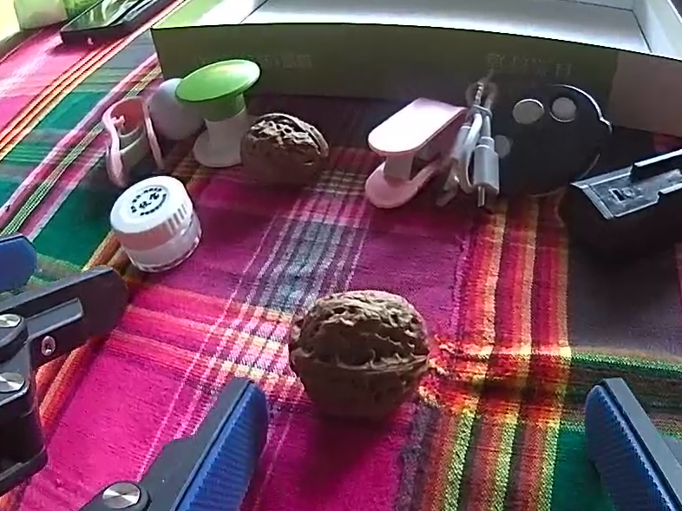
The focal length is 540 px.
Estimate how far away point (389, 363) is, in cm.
11.3
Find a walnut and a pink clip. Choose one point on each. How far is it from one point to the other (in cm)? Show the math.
Walnut: at (360, 346), depth ≈ 11.1 cm
Pink clip: at (417, 130), depth ≈ 16.7 cm
Offset across the image ≈ 5.9 cm
Depth offset = 16.7 - 11.1 = 5.6 cm
Straight-line distance = sqrt(offset across the image^2 + depth offset^2) = sqrt(5.9^2 + 5.6^2) = 8.1 cm
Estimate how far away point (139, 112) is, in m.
0.20
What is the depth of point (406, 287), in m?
0.15
